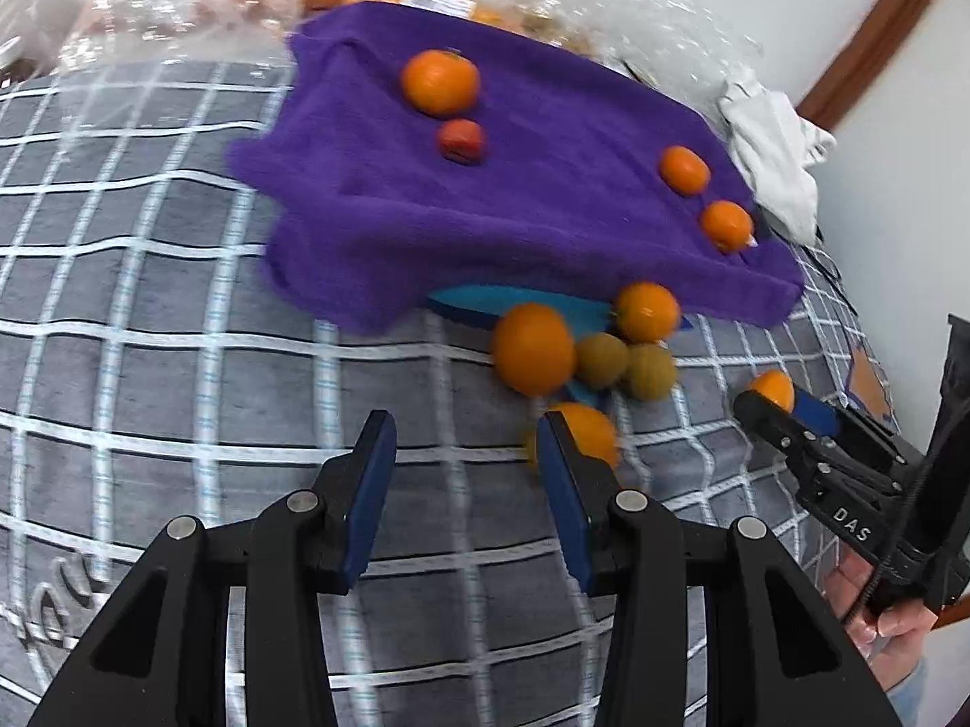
[request] Would you mind estimating how wide the round orange at (534, 361) is?
Options: 31 mm | 236 mm | 61 mm | 120 mm
[reply] 31 mm
[request] depth from camera for the purple towel
Options: 225 mm | 315 mm
[reply] 225 mm
[request] Which object, the small red fruit at (459, 138) or the white cloth, has more distance to the camera?
Options: the white cloth | the small red fruit
[reply] the white cloth
